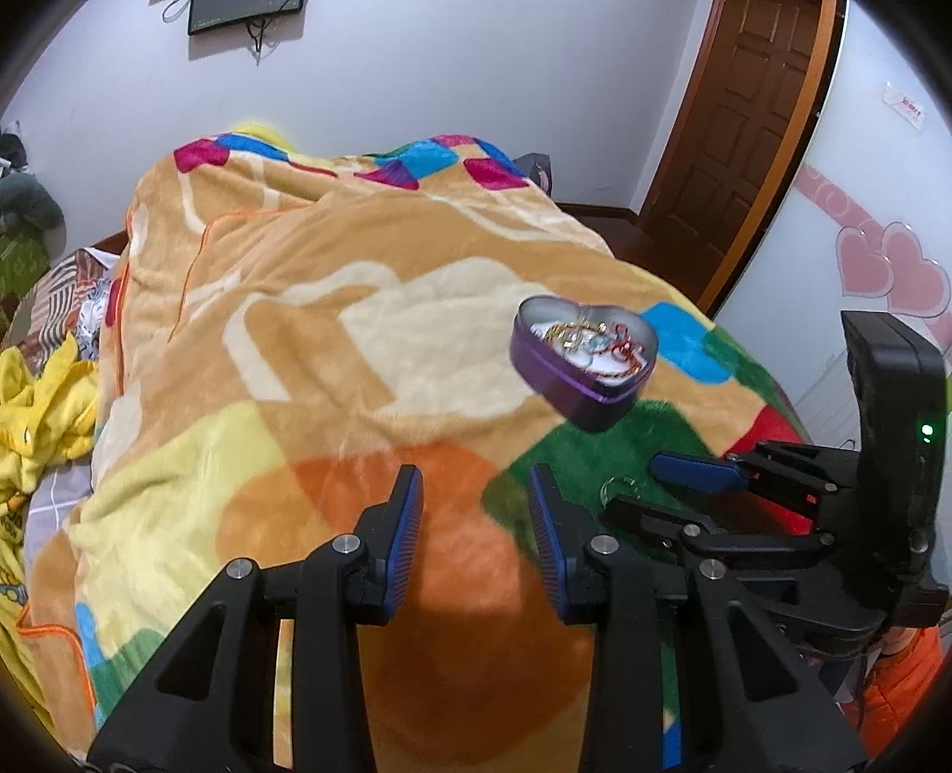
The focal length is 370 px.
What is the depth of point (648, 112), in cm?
143.1
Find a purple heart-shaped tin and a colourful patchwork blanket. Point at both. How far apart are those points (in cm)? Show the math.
Purple heart-shaped tin: at (589, 401), depth ~ 19.8 cm
Colourful patchwork blanket: at (309, 323), depth ~ 22.6 cm
Difference in the image plane ~ 18.3 cm
Depth difference = 22.6 - 19.8 = 2.8 cm
Total distance = sqrt(difference in the image plane**2 + depth difference**2) = sqrt(18.3**2 + 2.8**2) = 18.5 cm
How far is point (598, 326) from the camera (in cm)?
24.8
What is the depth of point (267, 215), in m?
0.385
